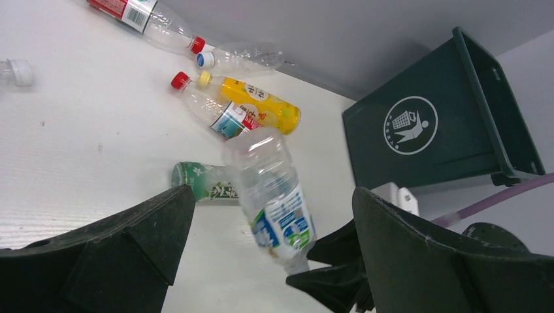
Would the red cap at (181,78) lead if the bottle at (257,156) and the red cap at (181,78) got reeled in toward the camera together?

no

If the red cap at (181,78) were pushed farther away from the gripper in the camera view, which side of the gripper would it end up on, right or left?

left

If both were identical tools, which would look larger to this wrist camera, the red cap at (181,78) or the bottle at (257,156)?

the bottle

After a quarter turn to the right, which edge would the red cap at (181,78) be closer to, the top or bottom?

top

